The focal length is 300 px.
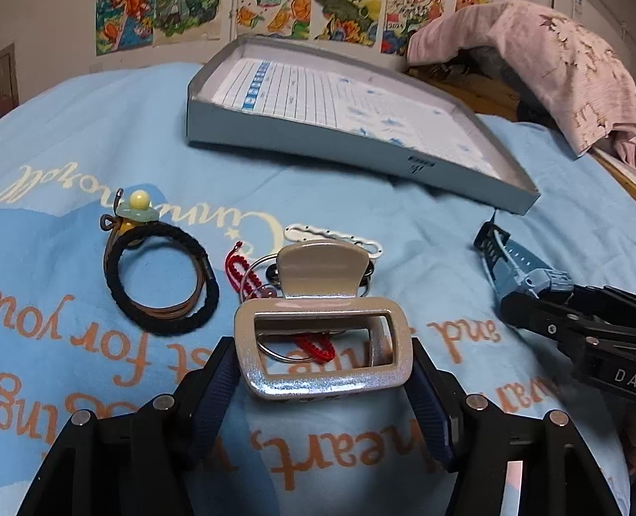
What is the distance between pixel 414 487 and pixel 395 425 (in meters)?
0.025

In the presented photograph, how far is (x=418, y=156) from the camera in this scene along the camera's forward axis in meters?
0.217

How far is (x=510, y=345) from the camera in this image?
125 millimetres

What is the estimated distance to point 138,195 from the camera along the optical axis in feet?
0.452

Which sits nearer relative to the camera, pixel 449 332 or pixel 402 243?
pixel 449 332

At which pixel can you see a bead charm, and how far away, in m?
[137,203], 0.136 m

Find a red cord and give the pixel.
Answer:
[309, 345]

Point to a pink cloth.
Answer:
(546,66)

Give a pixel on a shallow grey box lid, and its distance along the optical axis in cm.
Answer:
(349, 149), 21.1 cm

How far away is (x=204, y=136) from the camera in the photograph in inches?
7.73

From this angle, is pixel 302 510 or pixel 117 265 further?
pixel 117 265

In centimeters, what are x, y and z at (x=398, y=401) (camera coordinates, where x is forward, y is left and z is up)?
(10.5, -3.1, -5.5)

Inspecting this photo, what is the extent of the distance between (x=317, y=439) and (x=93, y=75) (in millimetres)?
454

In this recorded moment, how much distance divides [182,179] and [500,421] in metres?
0.209

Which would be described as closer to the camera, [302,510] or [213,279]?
[302,510]

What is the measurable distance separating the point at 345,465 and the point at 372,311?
0.055 m

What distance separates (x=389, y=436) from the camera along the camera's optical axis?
0.305 ft

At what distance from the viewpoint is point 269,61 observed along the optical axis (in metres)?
0.342

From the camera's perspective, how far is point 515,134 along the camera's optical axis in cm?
40.5

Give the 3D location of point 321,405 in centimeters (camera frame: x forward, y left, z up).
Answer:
(10.0, -0.1, -5.3)

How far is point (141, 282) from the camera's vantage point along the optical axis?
0.121m

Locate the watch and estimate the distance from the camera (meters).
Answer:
(520, 272), 0.154 meters

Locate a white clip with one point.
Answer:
(334, 235)
